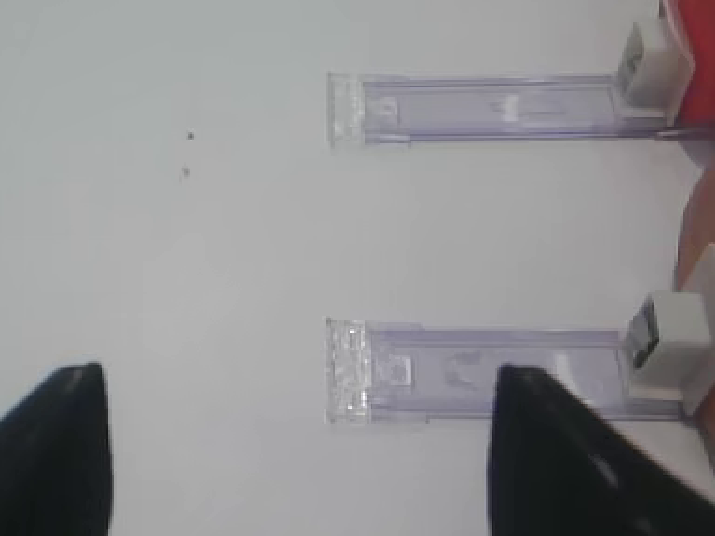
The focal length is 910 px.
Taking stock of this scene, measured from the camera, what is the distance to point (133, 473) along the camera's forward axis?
327 mm

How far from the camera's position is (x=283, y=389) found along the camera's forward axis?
0.34 m

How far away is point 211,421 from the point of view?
33.7cm

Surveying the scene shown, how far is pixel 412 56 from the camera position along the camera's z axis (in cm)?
42.8

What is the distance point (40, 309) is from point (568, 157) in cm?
23.0

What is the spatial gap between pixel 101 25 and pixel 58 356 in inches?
7.12

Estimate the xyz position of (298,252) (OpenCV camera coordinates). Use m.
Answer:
(-0.024, -0.006, 0.373)

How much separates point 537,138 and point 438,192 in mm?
52

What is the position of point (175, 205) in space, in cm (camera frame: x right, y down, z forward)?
(-7.8, -2.7, 38.5)

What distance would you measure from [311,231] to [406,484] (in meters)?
0.11

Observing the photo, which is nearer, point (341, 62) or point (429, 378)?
point (429, 378)

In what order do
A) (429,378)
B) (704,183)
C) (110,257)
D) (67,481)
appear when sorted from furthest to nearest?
1. (110,257)
2. (429,378)
3. (704,183)
4. (67,481)

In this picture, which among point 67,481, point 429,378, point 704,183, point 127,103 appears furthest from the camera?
point 127,103

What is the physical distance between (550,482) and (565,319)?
26.4cm

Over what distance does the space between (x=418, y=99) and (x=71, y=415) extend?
0.33 m

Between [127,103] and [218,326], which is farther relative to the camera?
[127,103]

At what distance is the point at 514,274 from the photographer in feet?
1.21

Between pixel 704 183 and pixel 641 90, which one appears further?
pixel 641 90

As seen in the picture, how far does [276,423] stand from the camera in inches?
13.25

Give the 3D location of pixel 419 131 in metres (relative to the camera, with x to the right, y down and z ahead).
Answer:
(0.028, -0.061, 0.405)

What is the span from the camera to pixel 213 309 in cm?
36.0

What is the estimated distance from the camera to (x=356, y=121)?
16.04 inches

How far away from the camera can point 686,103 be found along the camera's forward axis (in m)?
0.38
